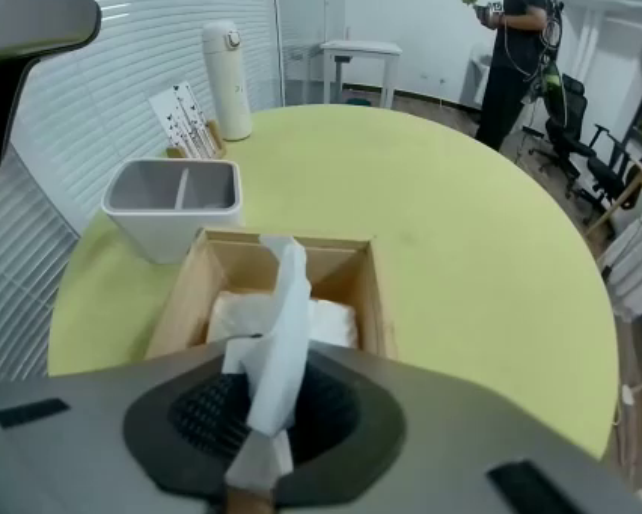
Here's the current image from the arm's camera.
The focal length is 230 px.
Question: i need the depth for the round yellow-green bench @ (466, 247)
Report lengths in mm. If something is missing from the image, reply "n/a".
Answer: The camera sees the round yellow-green bench @ (466, 247) at a depth of 253 mm.

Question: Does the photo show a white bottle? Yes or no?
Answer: Yes

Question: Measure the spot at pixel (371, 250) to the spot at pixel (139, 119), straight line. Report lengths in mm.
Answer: The direct distance between the spot at pixel (371, 250) and the spot at pixel (139, 119) works out to 575 mm.

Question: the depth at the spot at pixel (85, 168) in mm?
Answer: From the lens, the spot at pixel (85, 168) is about 269 mm away.

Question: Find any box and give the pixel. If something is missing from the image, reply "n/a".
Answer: (177, 302)

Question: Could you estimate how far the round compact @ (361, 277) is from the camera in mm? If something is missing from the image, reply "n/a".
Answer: n/a

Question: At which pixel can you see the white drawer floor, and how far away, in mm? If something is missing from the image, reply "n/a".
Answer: n/a

